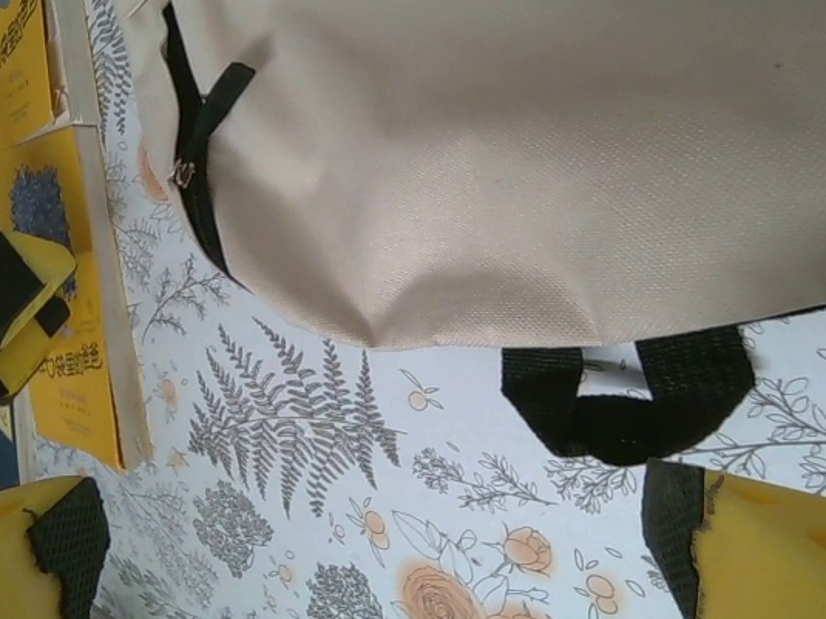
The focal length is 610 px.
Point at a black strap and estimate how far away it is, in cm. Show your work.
Position in the image: (626, 403)
Edge pixels: (521, 412), (750, 388)
Apparent span = sqrt((750 - 521)^2 + (412 - 388)^2) = 230 px
True span ≈ 6.1 cm
Distance = focal length * true span / apparent span = 610 * 6.1 / 230 = 16.2 cm
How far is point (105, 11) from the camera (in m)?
0.328
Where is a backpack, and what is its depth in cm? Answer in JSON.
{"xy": [521, 104], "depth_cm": 15.3}
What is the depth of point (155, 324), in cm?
34.9
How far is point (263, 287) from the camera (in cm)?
21.3
